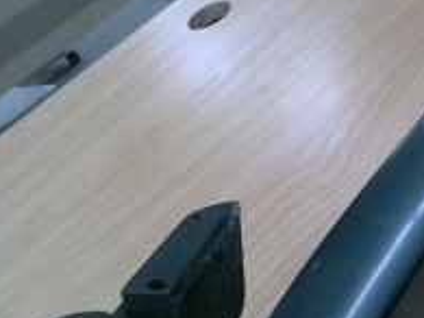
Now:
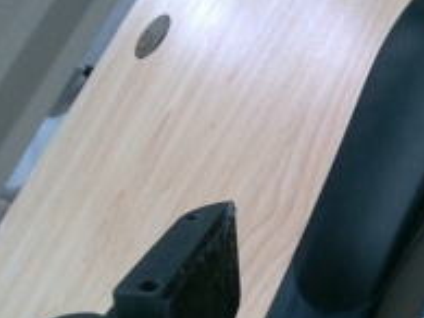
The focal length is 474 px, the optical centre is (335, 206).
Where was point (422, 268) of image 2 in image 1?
out of view
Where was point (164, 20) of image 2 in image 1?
[223, 5]
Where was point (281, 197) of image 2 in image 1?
[326, 150]
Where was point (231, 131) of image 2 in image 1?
[282, 97]
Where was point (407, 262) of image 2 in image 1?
out of view
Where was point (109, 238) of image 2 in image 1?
[134, 162]
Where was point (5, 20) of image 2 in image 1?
out of view
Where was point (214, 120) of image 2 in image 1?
[266, 86]
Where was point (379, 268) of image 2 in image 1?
out of view
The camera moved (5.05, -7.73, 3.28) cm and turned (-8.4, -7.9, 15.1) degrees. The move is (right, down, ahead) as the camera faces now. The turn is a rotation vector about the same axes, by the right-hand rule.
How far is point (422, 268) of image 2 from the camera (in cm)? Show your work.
Match in image 1: out of view, so can't triangulate
Estimated depth ≈ 10.8 cm
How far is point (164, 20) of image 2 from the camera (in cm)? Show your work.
Match in image 1: (223, 5)
Lens distortion: small
With the camera's turn undone = (223, 5) rotated by (8.4, 7.9, -15.1) degrees = (225, -44)
Disparity in y = -44 - 20 = -64 px
Pixels from centre = -44 - 206 = -250 px
Depth = (focal length * move down - pixels from centre * move ahead) / disparity = (474 * (-7.73) - (-250) * 3.28) / (-64) = (-3664.02 - (-820)) / (-64) = -2844.02 / (-64) = 44.4 cm
